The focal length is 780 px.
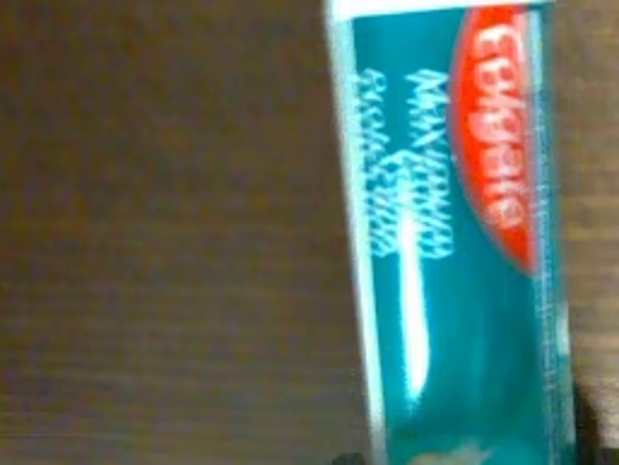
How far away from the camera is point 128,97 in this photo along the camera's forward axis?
0.106 m

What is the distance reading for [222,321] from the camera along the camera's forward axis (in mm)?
108

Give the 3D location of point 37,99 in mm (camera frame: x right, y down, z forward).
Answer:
(-34, -17, 109)

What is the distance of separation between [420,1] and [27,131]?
2.39 inches

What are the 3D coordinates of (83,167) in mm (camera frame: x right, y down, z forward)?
(-29, -9, 109)

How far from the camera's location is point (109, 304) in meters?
0.112

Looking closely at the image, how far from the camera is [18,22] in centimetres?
10.8

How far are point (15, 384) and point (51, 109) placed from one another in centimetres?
3.9

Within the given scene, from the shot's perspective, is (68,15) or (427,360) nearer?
(427,360)

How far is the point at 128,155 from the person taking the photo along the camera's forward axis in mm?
107

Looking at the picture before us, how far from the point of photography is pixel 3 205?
11.4 centimetres

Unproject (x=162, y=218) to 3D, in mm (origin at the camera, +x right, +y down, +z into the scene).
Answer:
(-18, -2, 107)

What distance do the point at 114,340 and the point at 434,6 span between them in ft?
0.216

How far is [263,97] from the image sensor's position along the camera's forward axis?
100 mm

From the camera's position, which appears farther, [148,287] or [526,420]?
[148,287]

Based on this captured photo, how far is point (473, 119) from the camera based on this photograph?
7.3cm

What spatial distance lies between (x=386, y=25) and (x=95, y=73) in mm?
47

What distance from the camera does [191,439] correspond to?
0.112 metres

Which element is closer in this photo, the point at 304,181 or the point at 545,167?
the point at 545,167

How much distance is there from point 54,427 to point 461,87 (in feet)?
0.257
